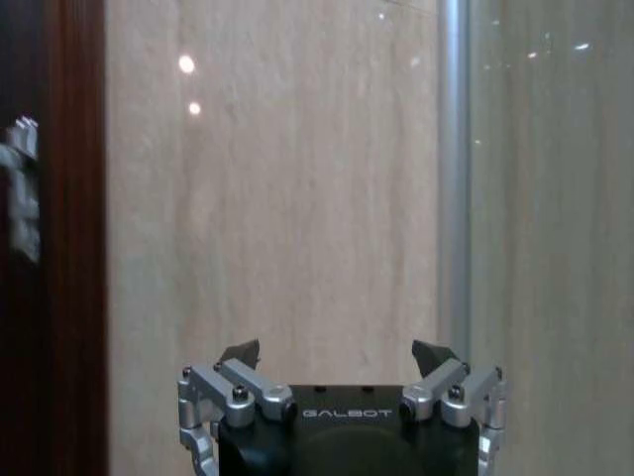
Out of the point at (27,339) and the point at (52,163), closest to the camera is the point at (52,163).
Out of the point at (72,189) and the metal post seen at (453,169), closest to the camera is the point at (72,189).
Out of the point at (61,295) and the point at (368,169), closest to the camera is the point at (61,295).
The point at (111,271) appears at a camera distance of 42.0 cm.
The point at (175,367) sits 44.5 cm from the camera.
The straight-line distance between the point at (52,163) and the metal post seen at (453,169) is 56.9 cm.
